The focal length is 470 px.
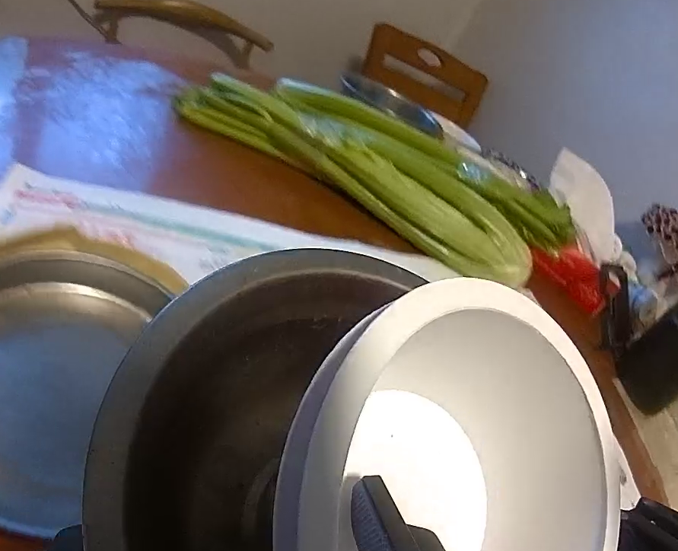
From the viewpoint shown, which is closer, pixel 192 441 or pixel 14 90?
pixel 192 441

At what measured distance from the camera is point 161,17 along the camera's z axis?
43.77 inches

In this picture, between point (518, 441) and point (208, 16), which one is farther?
point (208, 16)

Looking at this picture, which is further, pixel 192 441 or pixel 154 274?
pixel 154 274

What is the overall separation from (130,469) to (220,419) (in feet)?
0.116

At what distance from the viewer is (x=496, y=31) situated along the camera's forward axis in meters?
1.336

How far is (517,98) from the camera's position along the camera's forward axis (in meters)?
1.278

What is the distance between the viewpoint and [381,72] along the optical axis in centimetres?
124.6

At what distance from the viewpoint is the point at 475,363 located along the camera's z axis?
0.134 meters

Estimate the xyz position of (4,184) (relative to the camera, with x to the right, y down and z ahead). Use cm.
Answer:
(-23.7, -7.9, 27.8)

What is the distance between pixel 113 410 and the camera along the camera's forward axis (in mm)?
84

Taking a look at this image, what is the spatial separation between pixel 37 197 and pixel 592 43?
4.387ft

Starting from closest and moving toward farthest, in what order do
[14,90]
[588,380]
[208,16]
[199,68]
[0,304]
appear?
[588,380], [0,304], [14,90], [199,68], [208,16]

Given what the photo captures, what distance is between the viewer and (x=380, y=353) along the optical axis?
95mm

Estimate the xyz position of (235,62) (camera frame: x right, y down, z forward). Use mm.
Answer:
(-278, -650, 1291)

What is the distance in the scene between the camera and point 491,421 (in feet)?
0.467

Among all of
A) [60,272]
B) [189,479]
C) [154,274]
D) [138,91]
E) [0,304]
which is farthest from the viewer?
[138,91]

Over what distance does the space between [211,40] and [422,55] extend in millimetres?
615

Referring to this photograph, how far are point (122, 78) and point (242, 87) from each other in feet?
0.545

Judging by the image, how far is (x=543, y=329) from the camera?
0.405 ft

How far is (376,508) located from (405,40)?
4.460 ft

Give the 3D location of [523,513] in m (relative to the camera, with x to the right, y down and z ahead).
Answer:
(0.064, 0.073, 0.131)

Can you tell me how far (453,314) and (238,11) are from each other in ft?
4.516
